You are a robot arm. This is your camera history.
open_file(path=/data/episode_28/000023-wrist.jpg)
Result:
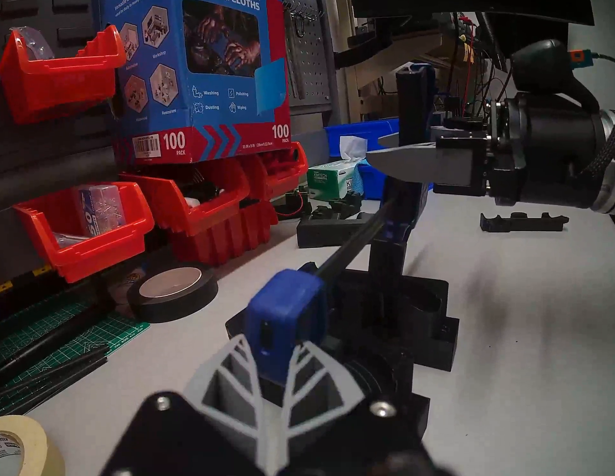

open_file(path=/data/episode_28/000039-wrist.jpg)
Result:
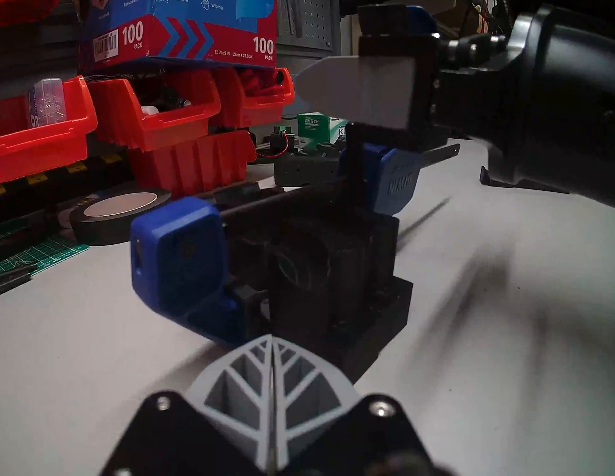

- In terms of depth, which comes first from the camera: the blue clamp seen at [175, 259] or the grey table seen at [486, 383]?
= blue clamp
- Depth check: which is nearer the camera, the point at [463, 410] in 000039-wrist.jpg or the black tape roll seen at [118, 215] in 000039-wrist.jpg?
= point at [463, 410] in 000039-wrist.jpg
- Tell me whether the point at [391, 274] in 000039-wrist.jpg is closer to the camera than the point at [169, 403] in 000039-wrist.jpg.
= No.
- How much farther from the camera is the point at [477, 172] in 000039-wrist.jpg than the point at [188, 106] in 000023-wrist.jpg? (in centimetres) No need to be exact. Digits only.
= 17
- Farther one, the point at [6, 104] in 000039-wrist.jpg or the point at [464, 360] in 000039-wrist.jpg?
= point at [6, 104] in 000039-wrist.jpg
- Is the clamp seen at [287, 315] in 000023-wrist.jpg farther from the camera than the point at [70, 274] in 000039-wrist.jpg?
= No.
